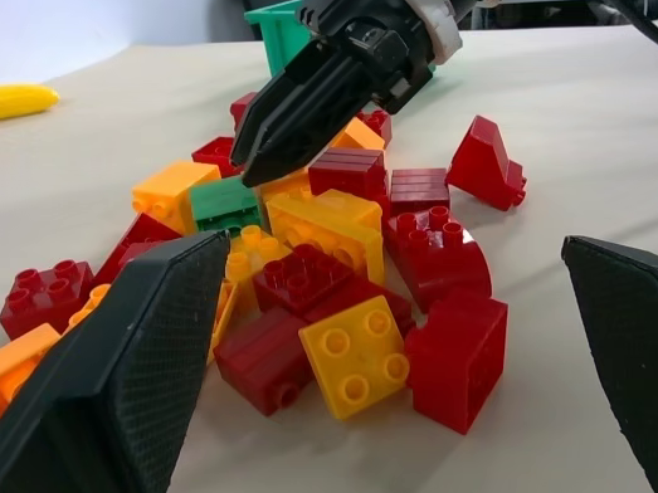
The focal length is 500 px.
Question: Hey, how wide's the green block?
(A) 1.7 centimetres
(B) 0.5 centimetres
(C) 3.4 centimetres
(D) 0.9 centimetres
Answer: (C)

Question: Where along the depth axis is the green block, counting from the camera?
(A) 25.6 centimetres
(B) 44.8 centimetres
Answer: (A)

